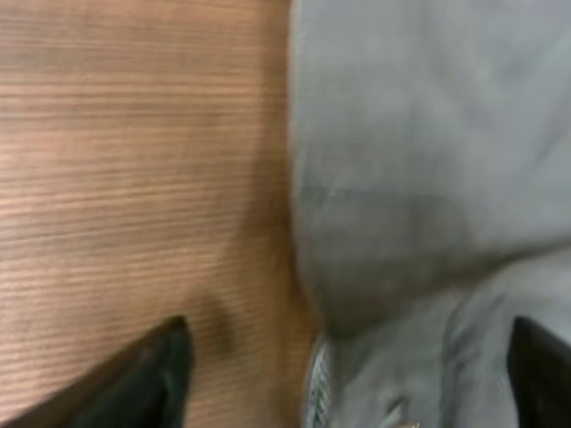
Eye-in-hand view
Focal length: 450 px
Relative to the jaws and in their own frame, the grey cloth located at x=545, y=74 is 7.0 centimeters to the right, 3.5 centimeters up and 9.3 centimeters forward.
